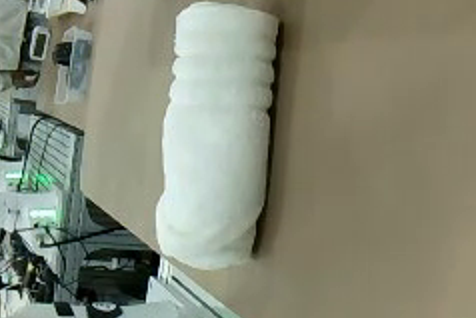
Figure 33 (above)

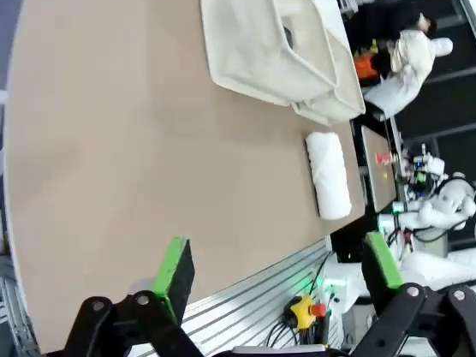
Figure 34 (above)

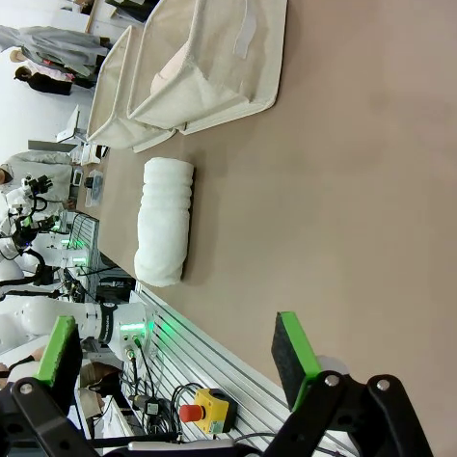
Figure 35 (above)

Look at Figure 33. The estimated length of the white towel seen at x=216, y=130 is 21.2 centimetres.
